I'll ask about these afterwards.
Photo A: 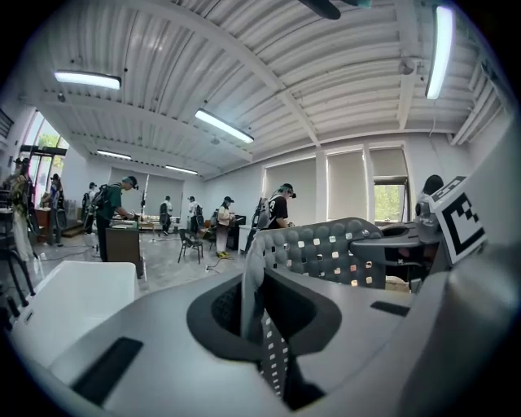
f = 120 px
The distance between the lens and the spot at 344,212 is 2.27 meters.
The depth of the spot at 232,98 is 1.59 meters.
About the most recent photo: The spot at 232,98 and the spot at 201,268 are 3.06 meters apart.
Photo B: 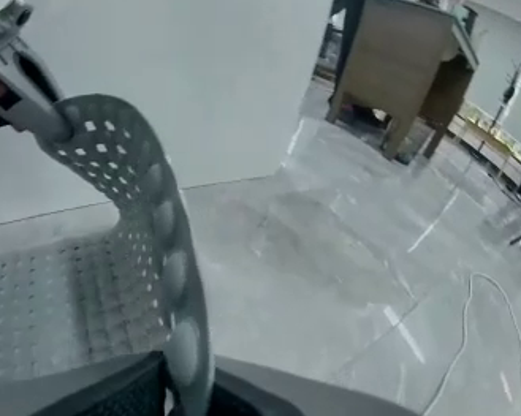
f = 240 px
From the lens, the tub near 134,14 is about 0.29 meters away.
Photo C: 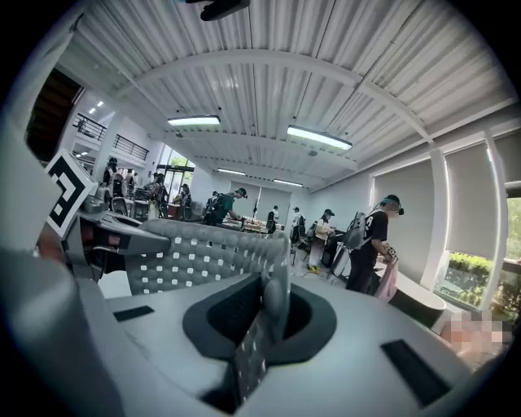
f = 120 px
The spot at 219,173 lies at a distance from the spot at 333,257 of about 5.21 meters.
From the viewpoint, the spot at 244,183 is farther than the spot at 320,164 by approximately 1.63 meters.
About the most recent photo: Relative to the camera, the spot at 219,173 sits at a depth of 5.10 meters.
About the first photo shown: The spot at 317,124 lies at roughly 2.05 meters from the camera.
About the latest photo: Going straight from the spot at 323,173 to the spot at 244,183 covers 3.16 meters.
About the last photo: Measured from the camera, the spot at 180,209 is 3.81 meters away.
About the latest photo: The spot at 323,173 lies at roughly 4.05 meters from the camera.
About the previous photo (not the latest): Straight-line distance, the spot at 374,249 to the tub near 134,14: 0.69 meters.
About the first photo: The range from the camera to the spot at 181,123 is 2.01 meters.
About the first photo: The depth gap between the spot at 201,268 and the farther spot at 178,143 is 0.79 meters.
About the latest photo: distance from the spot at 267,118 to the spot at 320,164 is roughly 2.27 meters
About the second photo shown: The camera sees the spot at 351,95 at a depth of 1.36 meters.
